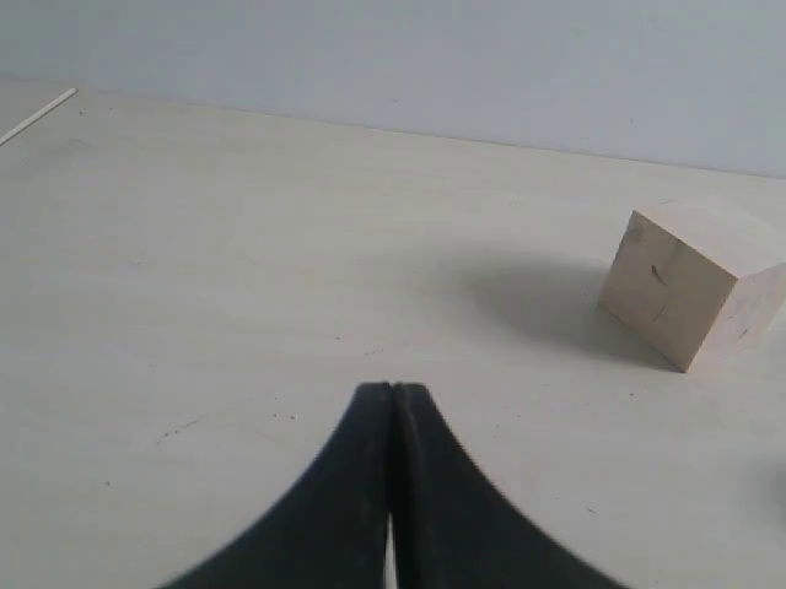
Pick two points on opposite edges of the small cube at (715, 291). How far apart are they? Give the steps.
Real size ≈ 11.1 cm
Opposite edges: (623, 236), (768, 323)
Apparent size = √((768 − 623)² + (323 − 236)²) = 169 px
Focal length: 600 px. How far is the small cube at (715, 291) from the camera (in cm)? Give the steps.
Distance from the camera = focal length × real size / apparent size = 600 × 11.1 / 169 = 39.4 cm
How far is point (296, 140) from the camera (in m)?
0.619
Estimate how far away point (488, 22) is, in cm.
59.3
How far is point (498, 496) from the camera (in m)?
0.079
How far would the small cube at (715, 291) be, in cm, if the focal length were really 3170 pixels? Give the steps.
Distance from the camera = focal length × real size / apparent size = 3170 × 11.1 / 169 = 208.2 cm
